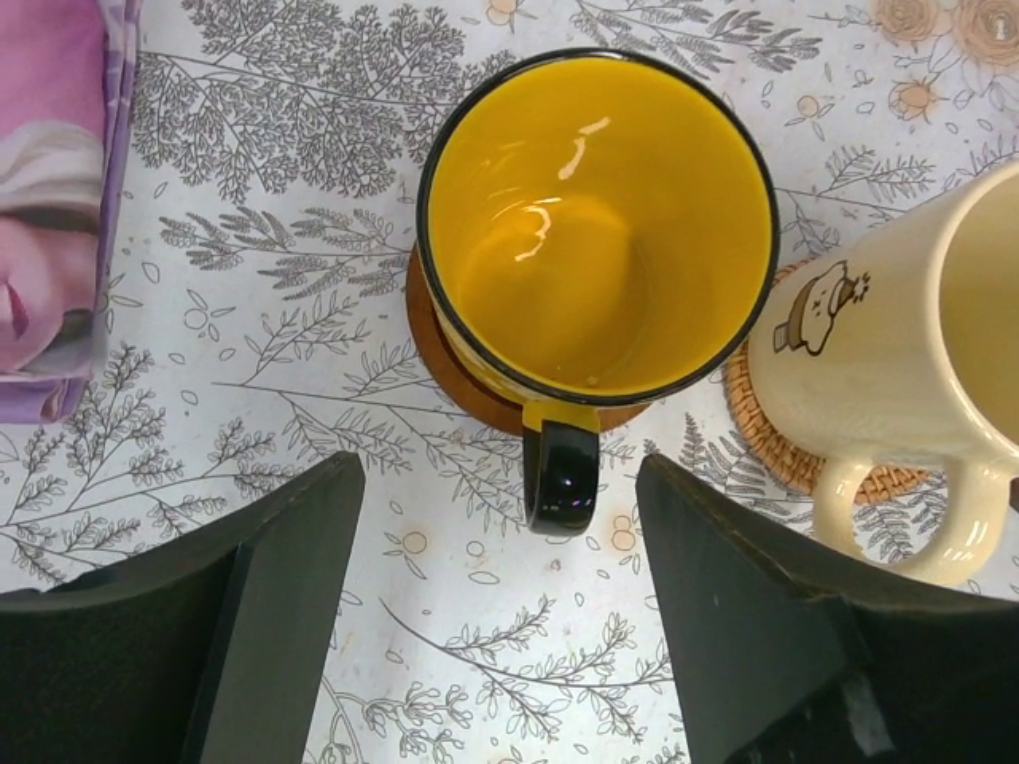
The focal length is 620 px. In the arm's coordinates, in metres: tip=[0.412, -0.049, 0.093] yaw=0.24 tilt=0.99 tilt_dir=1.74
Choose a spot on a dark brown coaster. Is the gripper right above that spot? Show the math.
Dark brown coaster: at (468, 393)
Going straight down, the gripper lands at: (477, 465)
Offset right in the picture ≈ -0.003 m
Offset up in the picture ≈ 0.025 m
Picture right, in the arm's axes = (cos(yaw), sin(yaw)) = (cos(0.24), sin(0.24)) = (0.971, 0.238)
Picture up, in the arm's axes = (-sin(yaw), cos(yaw)) = (-0.238, 0.971)
Move = offset right × picture right + offset up × picture up = -0.003 × (0.971, 0.238) + 0.025 × (-0.238, 0.971) = (-0.009, 0.024) m
New position = tip + move = (0.412, -0.049) + (-0.009, 0.024) = (0.403, -0.025) m
Length of the move = √((-0.009)² + 0.024²) = 0.026 m
Lined up (within 0.02 m)? 0.026 ≥ 0.02, so no
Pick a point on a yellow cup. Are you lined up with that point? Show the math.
Yellow cup: at (599, 215)
Going straight down, the gripper lands at: (477, 465)
Offset right in the picture ≈ 0.040 m
Offset up in the picture ≈ 0.087 m
Picture right, in the arm's axes = (cos(yaw), sin(yaw)) = (cos(0.24), sin(0.24)) = (0.971, 0.238)
Picture up, in the arm's axes = (-sin(yaw), cos(yaw)) = (-0.238, 0.971)
Move = offset right × picture right + offset up × picture up = 0.040 × (0.971, 0.238) + 0.087 × (-0.238, 0.971) = (0.018, 0.094) m
New position = tip + move = (0.412, -0.049) + (0.018, 0.094) = (0.430, 0.045) m
Length of the move = √(0.018² + 0.094²) = 0.096 m
Lined up (within 0.02 m)? 0.096 ≥ 0.02, so no
